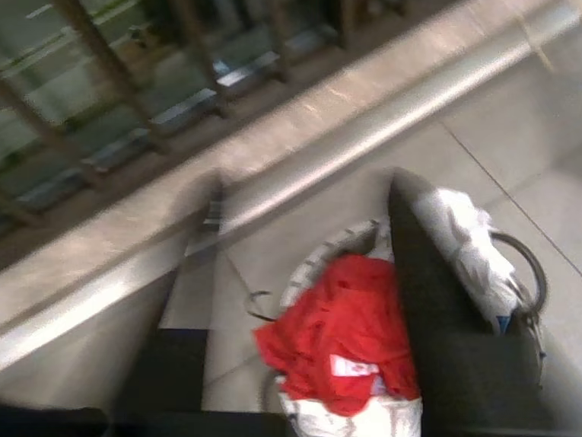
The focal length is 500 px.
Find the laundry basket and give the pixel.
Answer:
(329, 247)

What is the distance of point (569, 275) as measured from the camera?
110.0 centimetres

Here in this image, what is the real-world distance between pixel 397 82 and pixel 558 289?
562 mm

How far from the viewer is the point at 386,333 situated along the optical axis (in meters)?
0.67

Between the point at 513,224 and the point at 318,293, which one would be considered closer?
the point at 318,293

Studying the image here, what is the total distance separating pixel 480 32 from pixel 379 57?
0.668 feet

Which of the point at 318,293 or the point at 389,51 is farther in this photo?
the point at 389,51

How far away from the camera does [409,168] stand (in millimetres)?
1195

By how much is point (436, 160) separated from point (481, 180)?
11.0 cm

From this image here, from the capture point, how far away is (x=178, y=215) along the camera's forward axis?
0.94m

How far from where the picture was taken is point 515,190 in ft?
3.82

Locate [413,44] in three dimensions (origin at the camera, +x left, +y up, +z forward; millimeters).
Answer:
(-241, 346, 992)

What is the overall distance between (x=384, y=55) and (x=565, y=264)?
1.964 ft

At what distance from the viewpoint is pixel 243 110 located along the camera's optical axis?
0.93 metres

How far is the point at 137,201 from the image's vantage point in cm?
94.3

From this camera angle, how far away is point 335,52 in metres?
0.94

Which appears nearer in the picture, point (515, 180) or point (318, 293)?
point (318, 293)

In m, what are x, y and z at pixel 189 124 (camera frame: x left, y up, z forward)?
(0.194, 0.177, 0.923)
